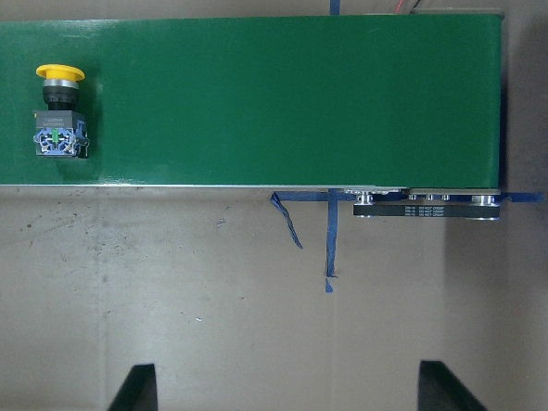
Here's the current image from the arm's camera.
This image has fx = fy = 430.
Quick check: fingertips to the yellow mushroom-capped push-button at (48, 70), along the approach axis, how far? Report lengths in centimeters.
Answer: 22.9 centimeters
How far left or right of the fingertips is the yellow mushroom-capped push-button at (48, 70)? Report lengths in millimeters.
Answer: 191 millimeters to the left
